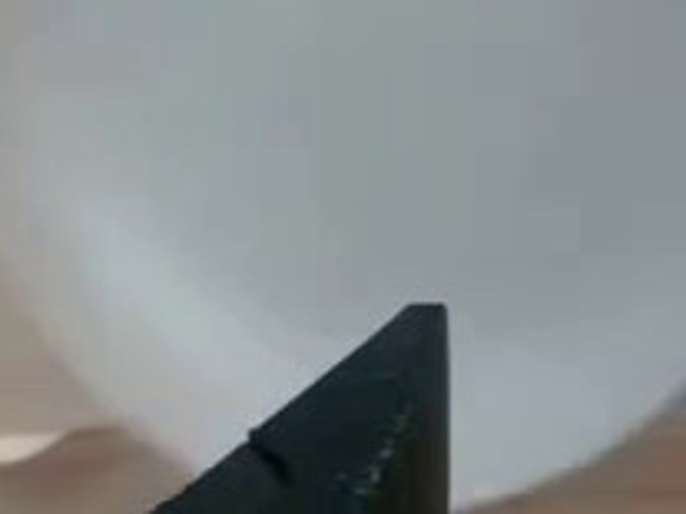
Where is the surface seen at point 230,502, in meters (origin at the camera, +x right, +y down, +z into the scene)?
(-0.007, 0.015, 0.068)

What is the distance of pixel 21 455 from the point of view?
0.56m

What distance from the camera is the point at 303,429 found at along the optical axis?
0.08m

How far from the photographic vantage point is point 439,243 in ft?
0.68

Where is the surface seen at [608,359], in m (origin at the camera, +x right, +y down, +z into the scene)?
(0.043, 0.017, 0.173)

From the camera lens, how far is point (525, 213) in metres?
0.20

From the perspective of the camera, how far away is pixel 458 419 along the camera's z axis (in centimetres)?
18.2

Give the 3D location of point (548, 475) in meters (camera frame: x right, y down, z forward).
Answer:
(0.032, 0.034, 0.166)

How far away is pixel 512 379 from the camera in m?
0.18

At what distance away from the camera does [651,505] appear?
1.211ft

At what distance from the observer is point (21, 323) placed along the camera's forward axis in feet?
1.04

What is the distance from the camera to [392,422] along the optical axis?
3.07 inches

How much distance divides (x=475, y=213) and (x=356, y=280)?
3.2 cm
